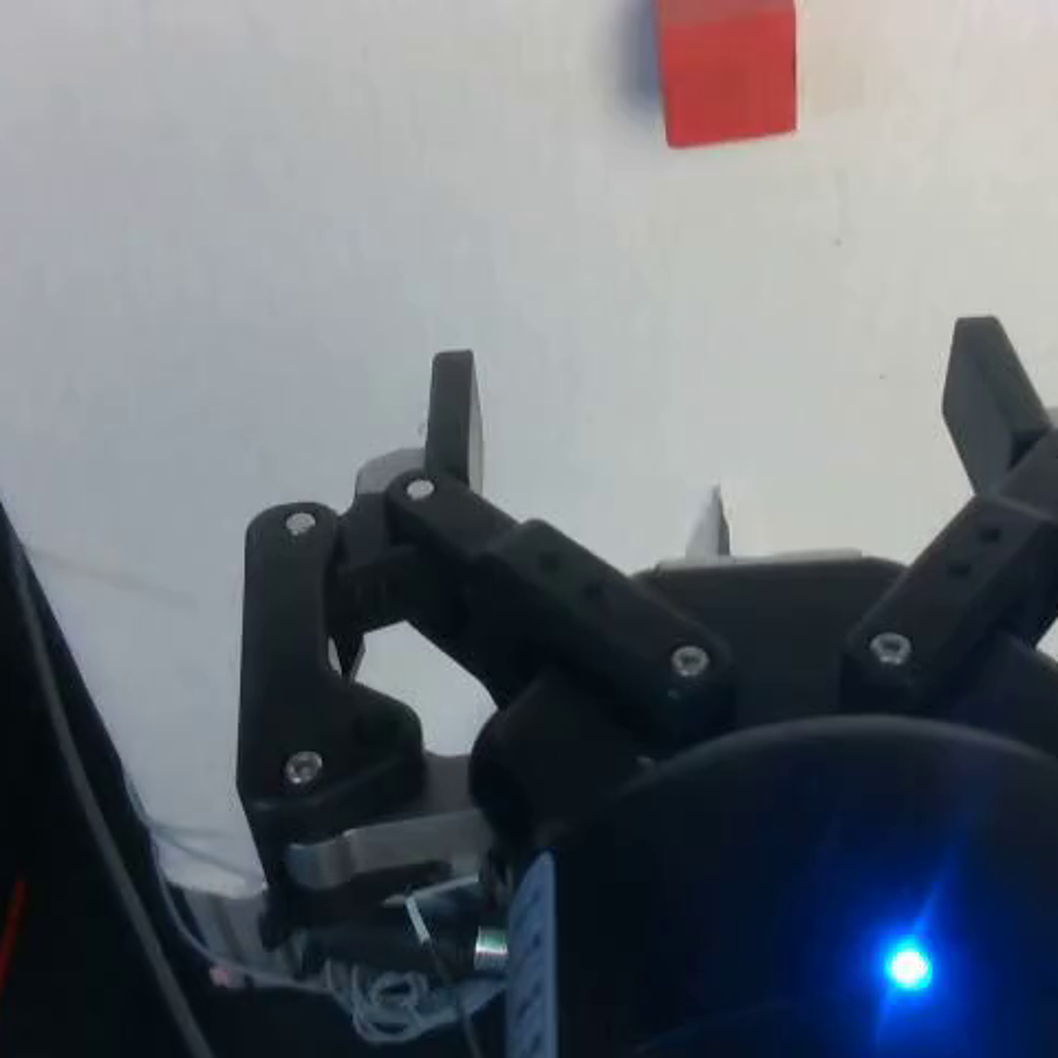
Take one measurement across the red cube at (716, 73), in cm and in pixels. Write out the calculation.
Real size ≈ 4.9 cm
Edge pixels: (660, 73), (796, 73)
Apparent size = 796 − 660 = 136 px
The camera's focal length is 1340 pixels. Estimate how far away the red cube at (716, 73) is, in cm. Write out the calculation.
Distance = focal length × real size ÷ apparent size = 1340 × 4.9 ÷ 136 = 48.3 cm
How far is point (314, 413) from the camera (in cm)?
66.1
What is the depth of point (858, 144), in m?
0.565
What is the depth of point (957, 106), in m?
0.554
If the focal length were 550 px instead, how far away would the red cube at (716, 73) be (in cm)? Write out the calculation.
Distance = focal length × real size ÷ apparent size = 550 × 4.9 ÷ 136 = 19.8 cm
